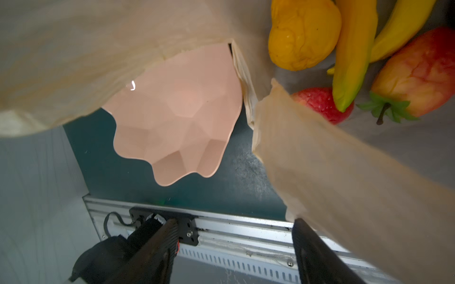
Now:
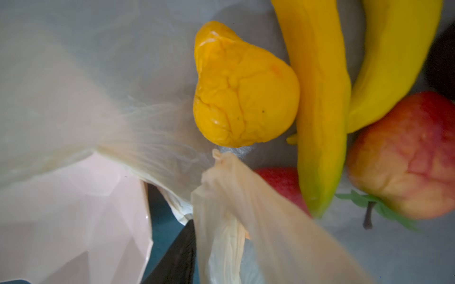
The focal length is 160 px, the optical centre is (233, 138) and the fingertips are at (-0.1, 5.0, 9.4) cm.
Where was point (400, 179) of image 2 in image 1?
[404, 80]
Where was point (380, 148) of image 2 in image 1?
[394, 63]
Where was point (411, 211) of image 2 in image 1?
[411, 105]
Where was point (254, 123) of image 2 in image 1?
[310, 38]
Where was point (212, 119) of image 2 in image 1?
[285, 35]
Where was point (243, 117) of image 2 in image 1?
[304, 34]
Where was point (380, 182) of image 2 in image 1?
[390, 86]
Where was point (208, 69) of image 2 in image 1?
[283, 10]
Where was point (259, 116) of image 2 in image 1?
[314, 33]
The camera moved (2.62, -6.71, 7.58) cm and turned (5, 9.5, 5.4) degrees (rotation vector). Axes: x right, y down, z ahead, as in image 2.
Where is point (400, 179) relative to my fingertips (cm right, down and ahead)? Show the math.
In image 1: (404, 80)
Lens distortion: small, but non-square pixels can throw off triangulation
Estimated depth ≈ 8.9 cm
Right of the camera = (x − centre x) × depth ÷ focal length = (400 − 233) × 8.9 ÷ 160 = 9.3 cm
Down from the camera = (y − centre y) × depth ÷ focal length = (179 − 138) × 8.9 ÷ 160 = 2.3 cm
From the fingertips = (right, down, depth) − fingertips = (9.3, 2.3, 8.9) − (-0.1, 5.0, 9.4) = (9.4, -2.7, -0.5) cm
Is that point where the fingertips would close? no
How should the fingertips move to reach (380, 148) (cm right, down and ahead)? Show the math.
In image 1: (394, 63)
Lens distortion: small, but non-square pixels can throw off triangulation
Estimated depth ≈ 9.5 cm
Right of the camera = (x − centre x) × depth ÷ focal length = (380 − 233) × 9.5 ÷ 160 = 8.7 cm
Down from the camera = (y − centre y) × depth ÷ focal length = (148 − 138) × 9.5 ÷ 160 = 0.6 cm
From the fingertips = (right, down, depth) − fingertips = (8.7, 0.6, 9.5) − (-0.1, 5.0, 9.4) = (8.8, -4.4, 0.1) cm
Is that point where the fingertips would close? no
